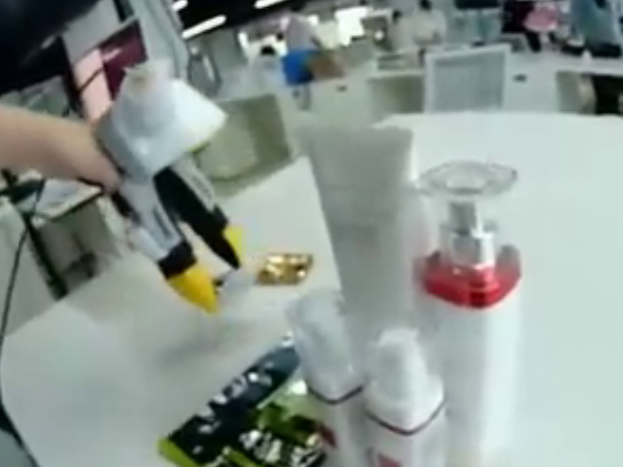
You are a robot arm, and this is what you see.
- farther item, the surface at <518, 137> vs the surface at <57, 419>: The surface at <518, 137>
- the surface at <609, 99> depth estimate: 231.3 centimeters
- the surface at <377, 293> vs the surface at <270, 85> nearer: The surface at <377, 293>
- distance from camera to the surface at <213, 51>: 502.5 centimeters
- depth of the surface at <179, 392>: 33.5 centimeters
